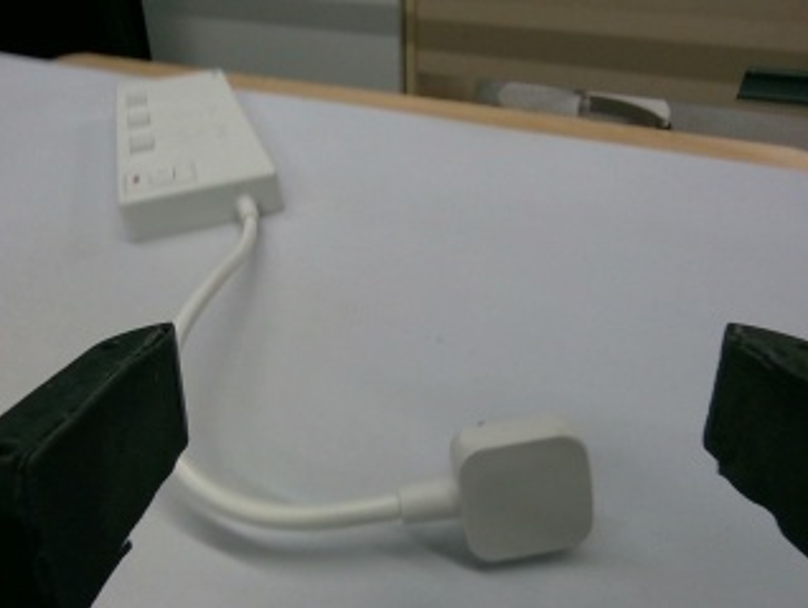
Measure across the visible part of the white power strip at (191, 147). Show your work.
Real span ~ 8.2 cm
Endpoints: (119, 164), (255, 134)
Span in the image = sqrt((255 - 119)**2 + (164 - 134)**2) = 139 px
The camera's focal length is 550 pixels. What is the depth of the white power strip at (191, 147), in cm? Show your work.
Distance from the camera = focal length * real span / span in the image = 550 * 8.2 / 139 = 32.4 cm
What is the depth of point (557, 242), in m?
0.29
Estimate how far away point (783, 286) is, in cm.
25.7
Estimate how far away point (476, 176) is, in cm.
35.2
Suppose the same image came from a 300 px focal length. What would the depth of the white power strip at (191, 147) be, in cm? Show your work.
Distance from the camera = focal length * real span / span in the image = 300 * 8.2 / 139 = 17.7 cm
